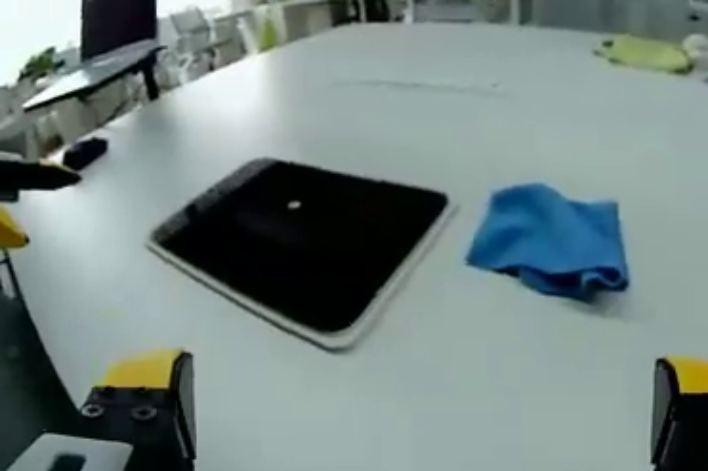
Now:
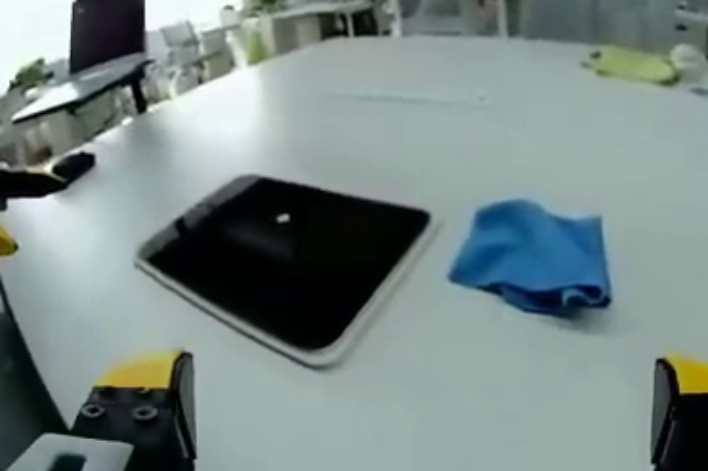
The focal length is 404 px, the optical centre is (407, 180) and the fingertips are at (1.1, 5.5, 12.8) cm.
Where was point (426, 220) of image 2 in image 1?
[444, 202]
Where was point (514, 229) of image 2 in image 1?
[531, 213]
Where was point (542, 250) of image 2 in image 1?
[560, 233]
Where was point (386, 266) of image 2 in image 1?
[404, 248]
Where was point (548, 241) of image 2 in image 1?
[565, 224]
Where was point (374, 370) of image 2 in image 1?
[389, 354]
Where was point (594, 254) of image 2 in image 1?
[612, 238]
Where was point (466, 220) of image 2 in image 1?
[482, 203]
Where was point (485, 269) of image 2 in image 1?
[501, 252]
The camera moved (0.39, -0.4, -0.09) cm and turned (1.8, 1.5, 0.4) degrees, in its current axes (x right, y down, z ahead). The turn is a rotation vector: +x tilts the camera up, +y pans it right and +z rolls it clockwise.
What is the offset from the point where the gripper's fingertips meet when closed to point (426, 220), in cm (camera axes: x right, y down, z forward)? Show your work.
In image 1: (444, 202)
Lens distortion: small
With the camera's turn undone = (444, 202) rotated by (-1.8, -1.5, -0.4) degrees = (434, 214)
Shift in x = 434 - 426 = 8 px, too small to triangulate
Estimated depth ≈ 31.4 cm
Right of the camera = (x - centre x) · depth / focal length = (426 - 407) · 31.4 / 404 = 1.5 cm
Down from the camera = (y - centre y) · depth / focal length = (220 - 180) · 31.4 / 404 = 3.1 cm
From the fingertips = (right, down, depth) - fingertips = (1.5, 3.1, 31.4) - (1.1, 5.5, 12.8) = (0.4, -2.4, 18.6) cm
Is that point where the fingertips would close? no
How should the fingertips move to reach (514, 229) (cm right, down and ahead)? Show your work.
In image 1: (531, 213)
Lens distortion: small
With the camera's turn undone = (531, 213) rotated by (-1.8, -1.5, -0.4) degrees = (520, 225)
Shift in x = 520 - 514 = 6 px, too small to triangulate
Estimated depth ≈ 27.9 cm
Right of the camera ≈ 7.6 cm
Down from the camera ≈ 3.5 cm
From the fingertips = (right, down, depth) - fingertips = (7.6, 3.5, 27.9) - (1.1, 5.5, 12.8) = (6.5, -2.0, 15.1) cm
Is that point where the fingertips would close? no
